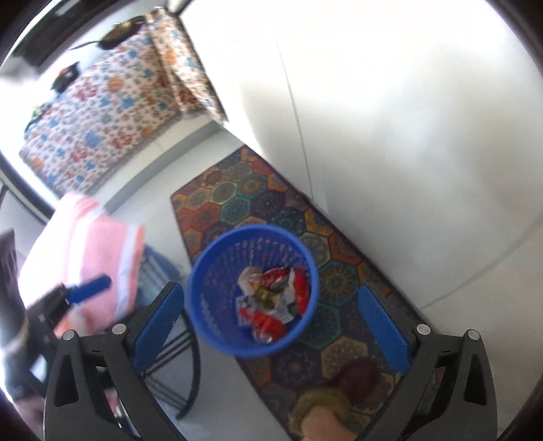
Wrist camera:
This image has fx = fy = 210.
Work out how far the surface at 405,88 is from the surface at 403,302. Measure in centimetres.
approx 55.0 cm

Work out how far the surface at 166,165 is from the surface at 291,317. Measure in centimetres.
approx 111.5 cm

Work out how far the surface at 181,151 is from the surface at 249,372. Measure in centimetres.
approx 118.8 cm

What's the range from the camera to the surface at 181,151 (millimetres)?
Maybe 1138 mm.

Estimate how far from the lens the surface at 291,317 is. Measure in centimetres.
It's roughly 49.2 cm from the lens.

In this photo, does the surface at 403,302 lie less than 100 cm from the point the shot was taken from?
Yes.

